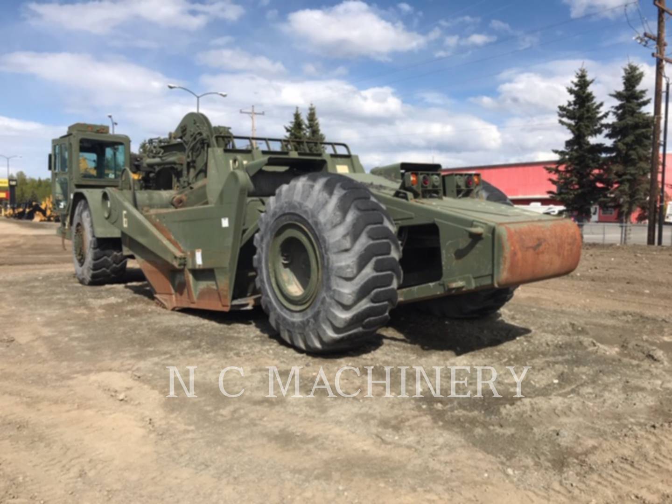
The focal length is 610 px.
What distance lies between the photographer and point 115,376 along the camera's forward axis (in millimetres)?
5059

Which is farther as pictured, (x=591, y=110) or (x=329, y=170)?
(x=591, y=110)

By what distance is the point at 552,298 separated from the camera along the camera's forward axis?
895 centimetres

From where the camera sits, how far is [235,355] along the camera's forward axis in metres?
5.67

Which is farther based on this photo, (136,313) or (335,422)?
(136,313)

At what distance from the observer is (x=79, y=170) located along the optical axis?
12.5 meters

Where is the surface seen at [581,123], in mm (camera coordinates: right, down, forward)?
(13008, -6795, 32438)

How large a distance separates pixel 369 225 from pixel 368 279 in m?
0.43

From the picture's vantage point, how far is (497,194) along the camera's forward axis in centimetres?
696

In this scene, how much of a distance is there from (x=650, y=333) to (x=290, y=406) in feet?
14.5

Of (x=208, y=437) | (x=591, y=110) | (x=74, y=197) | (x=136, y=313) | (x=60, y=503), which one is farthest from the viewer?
(x=591, y=110)

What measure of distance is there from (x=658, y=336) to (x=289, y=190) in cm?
424

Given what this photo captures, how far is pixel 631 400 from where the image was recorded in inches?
175

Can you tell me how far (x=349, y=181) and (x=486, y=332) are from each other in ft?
7.83

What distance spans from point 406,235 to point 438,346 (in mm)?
1146

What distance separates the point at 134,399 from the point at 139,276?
301 inches

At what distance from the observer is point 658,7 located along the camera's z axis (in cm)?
2116

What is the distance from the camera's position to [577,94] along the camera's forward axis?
32594mm

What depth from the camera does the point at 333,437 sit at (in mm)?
3816

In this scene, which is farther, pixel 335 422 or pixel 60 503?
pixel 335 422

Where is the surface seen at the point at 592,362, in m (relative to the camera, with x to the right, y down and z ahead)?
(2.26, 0.98, 5.38)

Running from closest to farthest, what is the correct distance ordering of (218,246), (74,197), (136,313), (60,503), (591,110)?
(60,503) < (218,246) < (136,313) < (74,197) < (591,110)

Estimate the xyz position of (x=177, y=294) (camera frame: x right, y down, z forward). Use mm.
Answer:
(-1983, 533, 7633)
